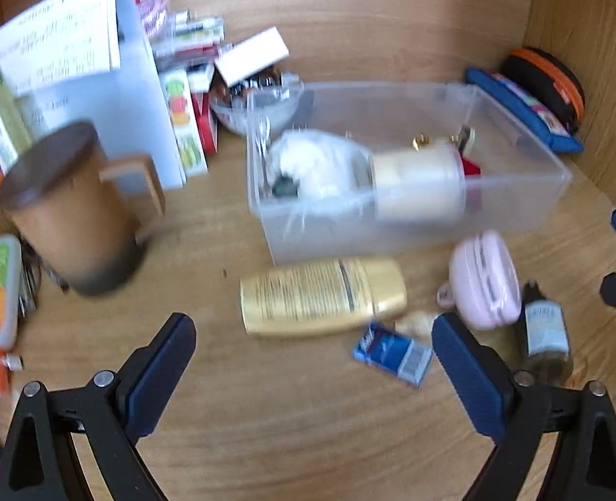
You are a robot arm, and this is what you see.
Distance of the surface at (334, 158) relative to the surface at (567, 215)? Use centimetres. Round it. 29 cm
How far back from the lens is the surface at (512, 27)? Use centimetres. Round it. 30 cm
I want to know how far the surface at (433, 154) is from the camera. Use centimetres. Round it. 19 cm
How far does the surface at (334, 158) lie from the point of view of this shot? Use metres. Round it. 0.22 m
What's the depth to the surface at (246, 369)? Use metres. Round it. 0.17 m
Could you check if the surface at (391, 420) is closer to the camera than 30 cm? yes
